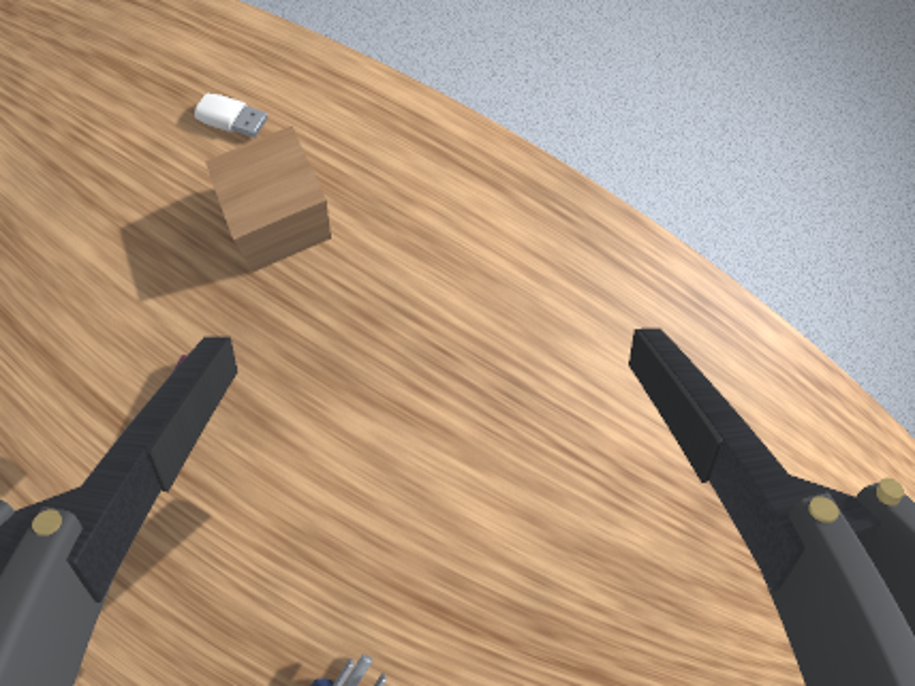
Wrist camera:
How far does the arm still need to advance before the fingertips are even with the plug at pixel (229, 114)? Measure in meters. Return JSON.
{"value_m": 0.125}
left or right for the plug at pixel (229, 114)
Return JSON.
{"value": "left"}
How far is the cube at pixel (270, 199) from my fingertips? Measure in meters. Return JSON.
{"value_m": 0.094}
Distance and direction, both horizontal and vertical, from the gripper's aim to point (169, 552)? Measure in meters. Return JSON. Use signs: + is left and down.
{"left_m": 0.099, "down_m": 0.100}
